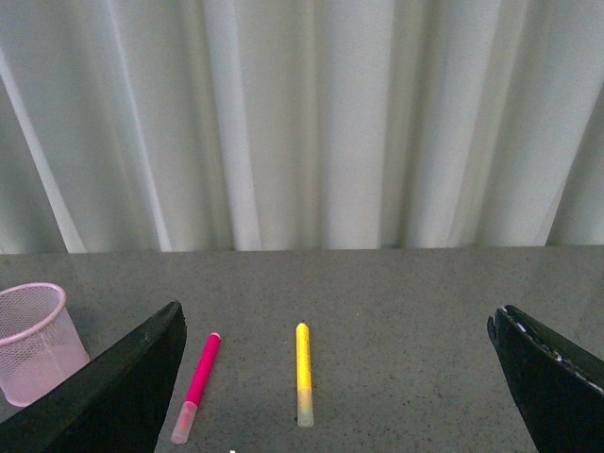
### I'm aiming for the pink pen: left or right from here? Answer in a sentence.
For alignment with the pink pen, the direction of travel is left.

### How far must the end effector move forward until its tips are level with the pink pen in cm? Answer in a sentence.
For the fingertips to be even with the pink pen, the arm must advance 16 cm.

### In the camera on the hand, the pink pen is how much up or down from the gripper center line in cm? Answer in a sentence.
The up/down move of the end effector in its own frame that lines it up with the pink pen is 27 cm down.

